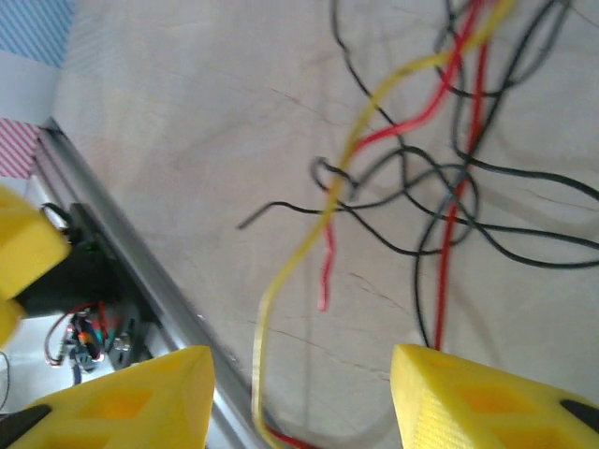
Depth to pixel 582,195, please. Reply in plain English.
Answer: The z-distance from the camera to pixel 582,195 is 115 mm.
Using depth, how far is pixel 544,288 from pixel 193,183? Reply in plain English.
Answer: The Euclidean distance from pixel 544,288 to pixel 193,183 measures 213 mm.
How do pixel 476,435 and pixel 193,183 compare, which is closer to the camera? Reply in plain English.
Answer: Of pixel 476,435 and pixel 193,183, the lower depth value goes to pixel 476,435.
